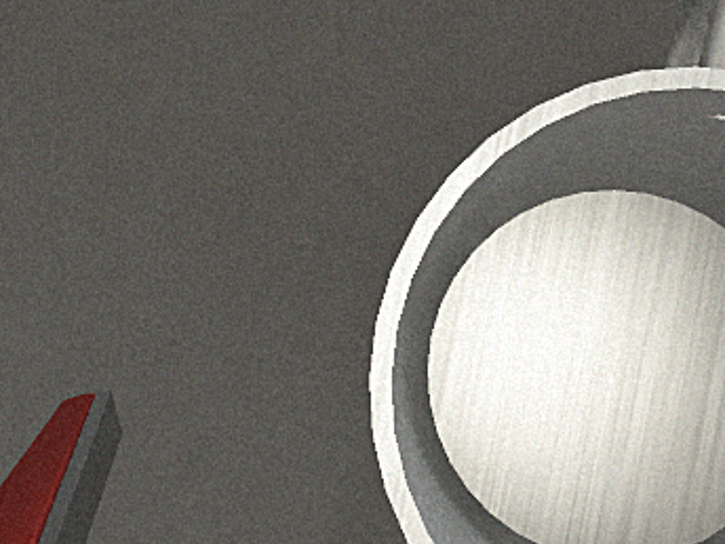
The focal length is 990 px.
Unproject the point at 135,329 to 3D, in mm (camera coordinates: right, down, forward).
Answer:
(-54, 14, 240)

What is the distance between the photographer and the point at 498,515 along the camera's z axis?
222 millimetres

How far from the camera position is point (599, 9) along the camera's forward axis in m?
0.233

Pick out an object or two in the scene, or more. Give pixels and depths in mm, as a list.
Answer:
- mug (658, 346): 221 mm

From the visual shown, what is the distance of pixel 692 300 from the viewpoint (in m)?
0.221

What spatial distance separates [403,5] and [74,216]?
0.307 ft

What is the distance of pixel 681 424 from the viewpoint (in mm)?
219

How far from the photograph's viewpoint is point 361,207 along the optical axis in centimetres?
23.6

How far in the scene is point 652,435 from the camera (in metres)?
0.219

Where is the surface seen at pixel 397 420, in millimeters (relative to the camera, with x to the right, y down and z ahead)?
(5, 22, 144)

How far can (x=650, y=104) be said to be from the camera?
145mm

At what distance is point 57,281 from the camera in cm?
24.3
